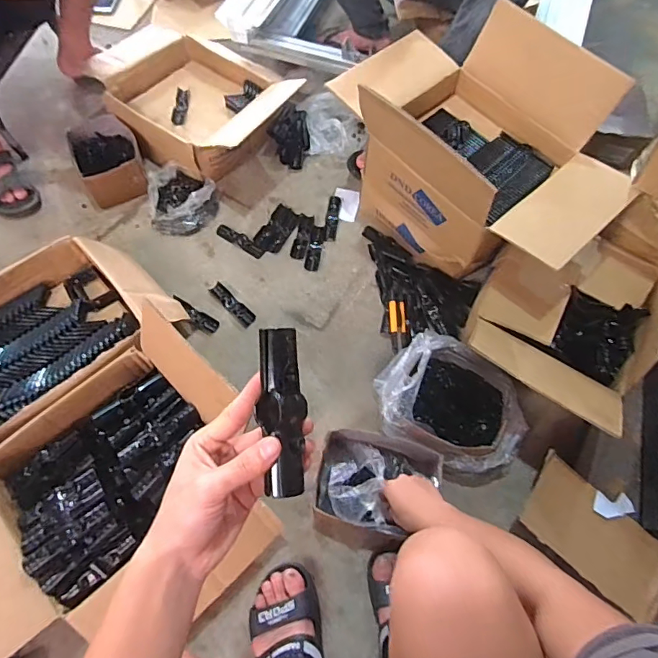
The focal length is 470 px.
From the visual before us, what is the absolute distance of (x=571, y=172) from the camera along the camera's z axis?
88.1 cm

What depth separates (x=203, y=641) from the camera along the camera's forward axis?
0.762 metres

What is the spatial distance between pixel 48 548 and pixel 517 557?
2.049 feet

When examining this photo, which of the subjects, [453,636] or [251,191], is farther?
[251,191]

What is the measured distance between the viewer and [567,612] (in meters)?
0.446

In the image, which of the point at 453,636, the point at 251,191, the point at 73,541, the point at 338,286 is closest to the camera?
the point at 453,636

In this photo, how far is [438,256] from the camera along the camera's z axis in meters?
0.978

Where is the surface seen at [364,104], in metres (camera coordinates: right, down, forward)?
(0.062, -0.392, 0.818)

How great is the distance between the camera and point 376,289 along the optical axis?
41.26 inches

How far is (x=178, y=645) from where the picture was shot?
13.79 inches

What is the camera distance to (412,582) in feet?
1.430

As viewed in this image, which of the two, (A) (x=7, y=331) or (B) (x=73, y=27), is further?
(B) (x=73, y=27)

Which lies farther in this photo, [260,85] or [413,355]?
[260,85]

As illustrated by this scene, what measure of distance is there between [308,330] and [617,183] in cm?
64.1

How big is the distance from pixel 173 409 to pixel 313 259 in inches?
18.91

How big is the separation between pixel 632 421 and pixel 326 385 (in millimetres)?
605

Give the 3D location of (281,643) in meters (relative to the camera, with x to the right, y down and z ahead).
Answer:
(-0.073, 0.479, 0.714)

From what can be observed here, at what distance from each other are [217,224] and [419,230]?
48.2 cm

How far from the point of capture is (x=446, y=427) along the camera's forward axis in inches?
35.03

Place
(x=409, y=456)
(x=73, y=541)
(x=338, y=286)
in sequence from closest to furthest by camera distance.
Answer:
1. (x=73, y=541)
2. (x=409, y=456)
3. (x=338, y=286)

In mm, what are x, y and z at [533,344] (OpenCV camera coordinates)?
(366, 28, 839)

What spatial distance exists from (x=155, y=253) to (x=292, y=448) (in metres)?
0.867

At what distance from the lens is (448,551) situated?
43.4cm
